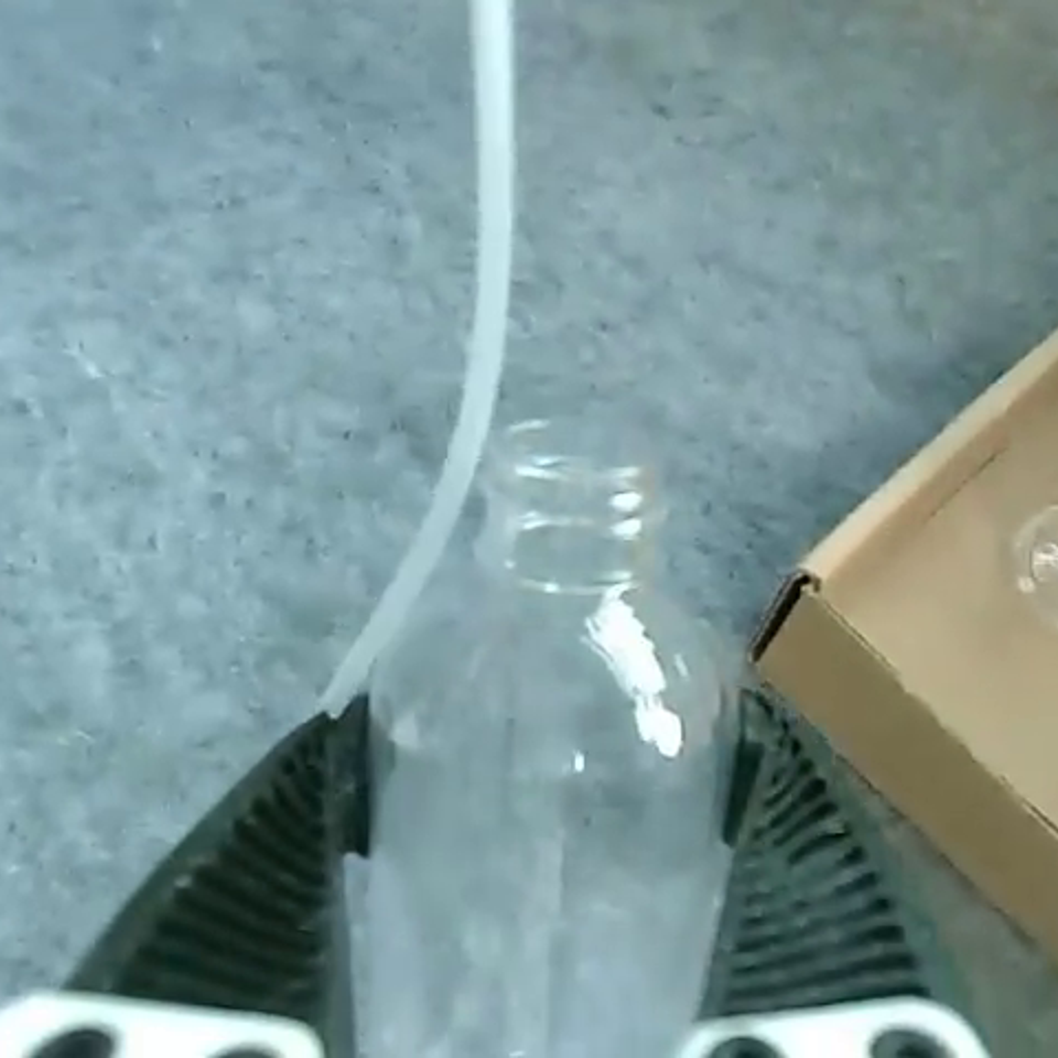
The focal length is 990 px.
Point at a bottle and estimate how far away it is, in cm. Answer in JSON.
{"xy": [556, 710], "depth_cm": 12.0}
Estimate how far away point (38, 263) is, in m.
0.261
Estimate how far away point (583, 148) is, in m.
0.307
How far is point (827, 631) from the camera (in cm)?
18.9
